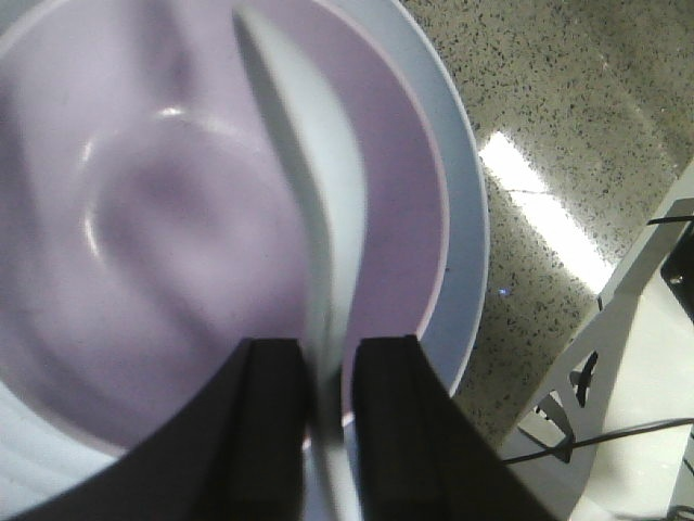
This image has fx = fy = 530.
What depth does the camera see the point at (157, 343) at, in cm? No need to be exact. 17cm
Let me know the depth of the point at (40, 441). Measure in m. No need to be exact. 0.16m
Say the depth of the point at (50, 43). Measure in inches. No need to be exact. 6in
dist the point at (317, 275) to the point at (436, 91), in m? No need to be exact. 0.14m
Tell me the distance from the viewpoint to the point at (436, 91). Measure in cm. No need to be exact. 22cm
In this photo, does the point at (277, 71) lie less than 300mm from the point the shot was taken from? Yes
